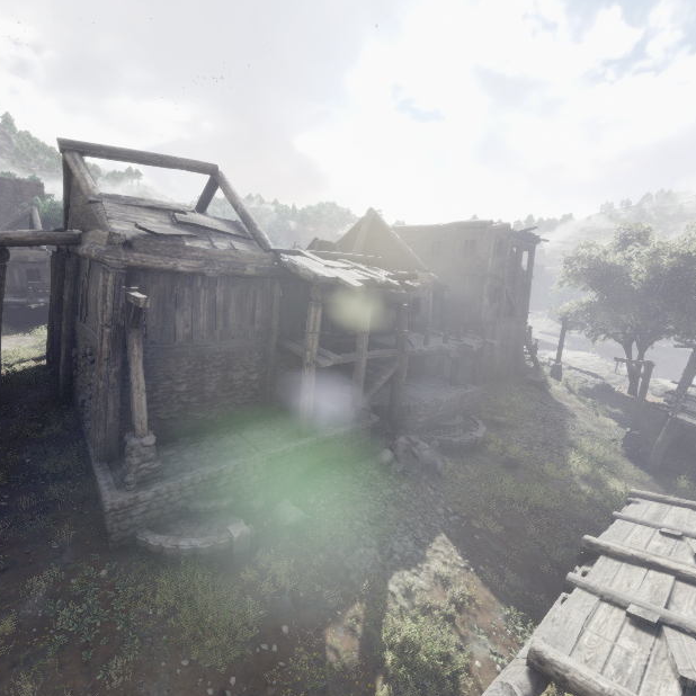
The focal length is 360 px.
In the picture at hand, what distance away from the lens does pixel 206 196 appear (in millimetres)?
15303

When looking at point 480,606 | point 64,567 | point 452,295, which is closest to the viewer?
point 64,567

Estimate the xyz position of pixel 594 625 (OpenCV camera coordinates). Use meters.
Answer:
(4.33, 4.89, 6.41)

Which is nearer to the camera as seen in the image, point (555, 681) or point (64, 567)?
point (555, 681)

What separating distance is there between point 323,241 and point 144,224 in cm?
1082

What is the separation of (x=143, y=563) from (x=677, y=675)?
31.7 feet

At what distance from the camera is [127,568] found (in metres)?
7.94

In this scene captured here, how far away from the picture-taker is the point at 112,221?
9.70 meters

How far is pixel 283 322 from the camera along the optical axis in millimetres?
13119

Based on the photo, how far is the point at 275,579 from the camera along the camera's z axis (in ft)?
27.5

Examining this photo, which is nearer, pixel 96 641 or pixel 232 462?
pixel 96 641

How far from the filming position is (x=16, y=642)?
6.33 m

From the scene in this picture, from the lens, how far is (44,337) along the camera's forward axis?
19168 mm

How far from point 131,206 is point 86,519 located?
862 cm

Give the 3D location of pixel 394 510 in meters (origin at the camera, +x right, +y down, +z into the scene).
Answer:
(1.45, 5.04, 11.19)

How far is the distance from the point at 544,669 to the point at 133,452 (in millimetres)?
9014

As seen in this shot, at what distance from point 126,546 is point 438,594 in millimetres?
7620

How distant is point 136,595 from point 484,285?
20.7 m

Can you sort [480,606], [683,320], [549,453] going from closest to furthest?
[480,606], [549,453], [683,320]

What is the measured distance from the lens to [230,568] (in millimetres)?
8445

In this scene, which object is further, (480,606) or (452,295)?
(452,295)

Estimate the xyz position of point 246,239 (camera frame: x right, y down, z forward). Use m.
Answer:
(-3.55, -3.79, 12.51)

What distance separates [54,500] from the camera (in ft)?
29.9
